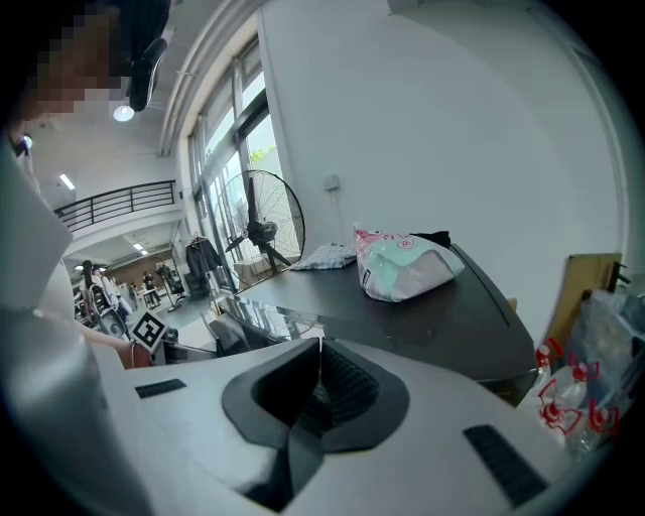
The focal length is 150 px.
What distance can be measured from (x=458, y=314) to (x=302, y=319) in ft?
0.684

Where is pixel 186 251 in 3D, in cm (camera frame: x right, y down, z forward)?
(-280.1, -25.8, 254.0)

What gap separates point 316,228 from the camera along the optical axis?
105.2 centimetres

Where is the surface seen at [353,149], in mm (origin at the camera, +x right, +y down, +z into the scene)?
(181, -652, 736)

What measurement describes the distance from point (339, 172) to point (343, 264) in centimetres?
67.6

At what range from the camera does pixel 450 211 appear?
1.880 feet

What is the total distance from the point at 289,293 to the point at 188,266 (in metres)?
3.583

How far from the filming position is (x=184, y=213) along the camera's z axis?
116.85 inches

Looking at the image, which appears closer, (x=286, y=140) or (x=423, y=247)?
(x=423, y=247)

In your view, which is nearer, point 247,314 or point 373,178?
point 247,314

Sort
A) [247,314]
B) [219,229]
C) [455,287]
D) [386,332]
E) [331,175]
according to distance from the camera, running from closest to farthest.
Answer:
[386,332], [455,287], [247,314], [331,175], [219,229]

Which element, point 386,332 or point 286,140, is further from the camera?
point 286,140

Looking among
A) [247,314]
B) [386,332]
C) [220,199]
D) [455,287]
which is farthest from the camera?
[220,199]

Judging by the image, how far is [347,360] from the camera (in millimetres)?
77

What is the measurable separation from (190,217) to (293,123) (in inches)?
152.06

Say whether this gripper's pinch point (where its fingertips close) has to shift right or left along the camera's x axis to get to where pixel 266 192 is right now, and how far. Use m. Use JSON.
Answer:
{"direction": "left", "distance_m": 0.340}

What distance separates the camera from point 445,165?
51.7 cm

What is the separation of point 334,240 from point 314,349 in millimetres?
941

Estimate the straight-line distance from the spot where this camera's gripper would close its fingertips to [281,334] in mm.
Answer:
112

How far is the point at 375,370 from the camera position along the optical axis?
65 mm

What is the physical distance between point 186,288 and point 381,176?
4.976m

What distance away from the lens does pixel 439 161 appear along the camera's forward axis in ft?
1.726

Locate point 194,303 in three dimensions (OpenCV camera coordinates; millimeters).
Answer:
(-3034, 955, 2918)

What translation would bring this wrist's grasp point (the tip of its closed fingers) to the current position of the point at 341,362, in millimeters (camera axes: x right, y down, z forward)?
(19, 6, -25)

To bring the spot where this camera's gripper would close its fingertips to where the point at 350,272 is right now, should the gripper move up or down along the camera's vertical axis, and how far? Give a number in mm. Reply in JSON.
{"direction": "up", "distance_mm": 30}

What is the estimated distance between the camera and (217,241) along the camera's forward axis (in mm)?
2813

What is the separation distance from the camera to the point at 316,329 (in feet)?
0.621
